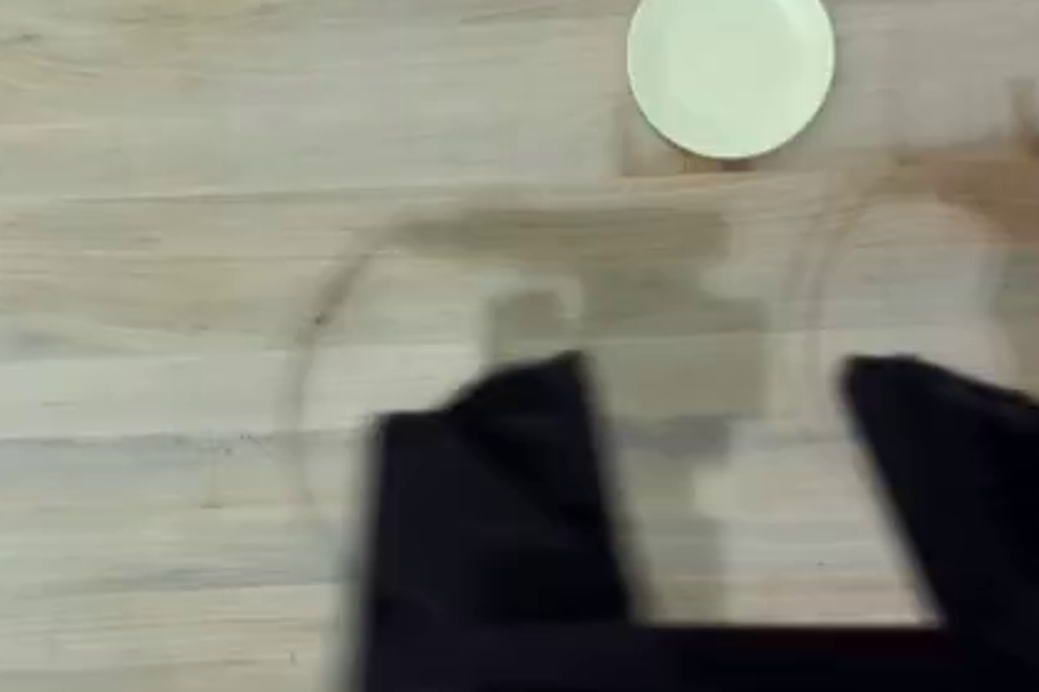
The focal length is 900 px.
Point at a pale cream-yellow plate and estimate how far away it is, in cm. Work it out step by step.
Position in the image: (730, 31)
Edges: (628, 54), (834, 54)
Size in the image = 834 - 628 = 206 px
Real size: about 11.4 cm
Depth = focal length * real size / size in the image = 900 * 11.4 / 206 = 49.8 cm
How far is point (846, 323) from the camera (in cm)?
51.3
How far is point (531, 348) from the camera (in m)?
0.519
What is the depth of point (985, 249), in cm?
50.9
